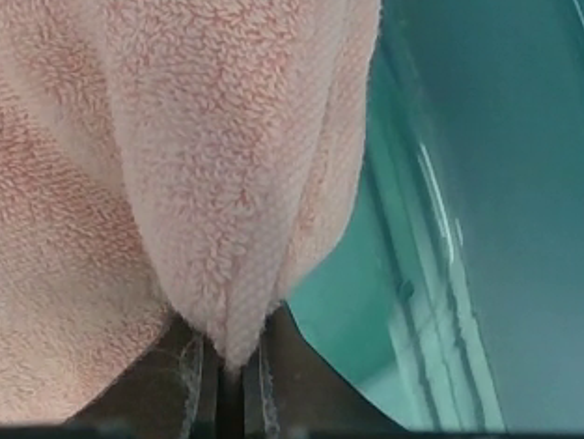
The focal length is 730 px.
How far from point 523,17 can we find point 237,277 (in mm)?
175

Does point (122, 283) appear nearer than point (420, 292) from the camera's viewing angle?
Yes

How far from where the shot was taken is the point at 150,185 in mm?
122

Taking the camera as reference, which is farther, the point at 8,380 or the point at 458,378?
the point at 458,378

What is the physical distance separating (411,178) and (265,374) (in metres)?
0.21

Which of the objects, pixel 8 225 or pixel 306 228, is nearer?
pixel 306 228

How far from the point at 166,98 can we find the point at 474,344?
0.802 ft

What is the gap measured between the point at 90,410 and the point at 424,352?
25.3 centimetres

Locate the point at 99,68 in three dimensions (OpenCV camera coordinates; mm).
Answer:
(-36, -28, 133)

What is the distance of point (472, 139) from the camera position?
279 millimetres

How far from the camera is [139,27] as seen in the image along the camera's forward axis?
0.12 metres

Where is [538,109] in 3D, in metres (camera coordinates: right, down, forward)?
(0.085, -0.038, 0.257)

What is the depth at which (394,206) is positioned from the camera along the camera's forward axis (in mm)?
304

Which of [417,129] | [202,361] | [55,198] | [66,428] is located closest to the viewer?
[66,428]

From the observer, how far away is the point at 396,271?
0.31 metres

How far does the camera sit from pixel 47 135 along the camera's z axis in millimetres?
146

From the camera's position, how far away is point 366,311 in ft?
1.01

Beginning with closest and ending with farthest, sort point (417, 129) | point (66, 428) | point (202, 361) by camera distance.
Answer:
1. point (66, 428)
2. point (202, 361)
3. point (417, 129)

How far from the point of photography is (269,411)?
3.27 inches

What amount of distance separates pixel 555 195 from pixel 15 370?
19.2 centimetres

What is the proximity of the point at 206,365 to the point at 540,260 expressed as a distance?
211 mm

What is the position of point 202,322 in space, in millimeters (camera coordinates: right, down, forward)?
(-14, 16, 113)

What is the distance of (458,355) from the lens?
32.8cm
